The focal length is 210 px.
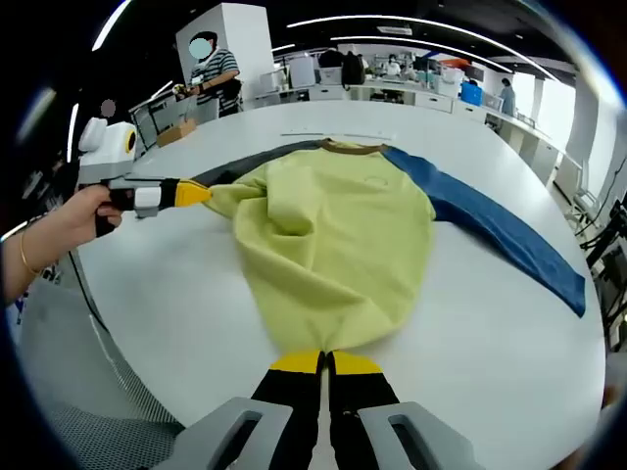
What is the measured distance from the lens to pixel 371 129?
1.479 feet

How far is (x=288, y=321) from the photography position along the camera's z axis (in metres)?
0.152

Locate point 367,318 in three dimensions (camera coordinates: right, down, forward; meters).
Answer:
(0.033, 0.046, 0.139)

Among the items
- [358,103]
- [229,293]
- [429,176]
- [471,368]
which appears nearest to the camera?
[471,368]

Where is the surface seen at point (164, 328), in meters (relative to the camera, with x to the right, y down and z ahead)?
(-0.165, 0.079, 0.162)

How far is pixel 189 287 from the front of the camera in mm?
191

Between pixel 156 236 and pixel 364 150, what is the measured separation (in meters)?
0.397

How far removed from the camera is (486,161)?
0.323m

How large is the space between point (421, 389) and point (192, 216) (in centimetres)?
34.6

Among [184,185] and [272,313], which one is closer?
[272,313]

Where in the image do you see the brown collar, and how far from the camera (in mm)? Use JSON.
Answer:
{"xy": [350, 148], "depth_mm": 349}

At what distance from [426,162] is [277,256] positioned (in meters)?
0.299

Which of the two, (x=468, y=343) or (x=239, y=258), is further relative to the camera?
(x=239, y=258)

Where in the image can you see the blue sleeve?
(500,230)

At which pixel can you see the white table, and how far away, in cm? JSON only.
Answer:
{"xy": [186, 313], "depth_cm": 17.1}

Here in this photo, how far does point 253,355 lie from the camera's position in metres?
0.142

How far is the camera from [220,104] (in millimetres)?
1129

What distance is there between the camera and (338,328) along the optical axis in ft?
0.447

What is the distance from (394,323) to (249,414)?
119 mm

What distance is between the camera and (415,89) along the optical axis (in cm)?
149.7
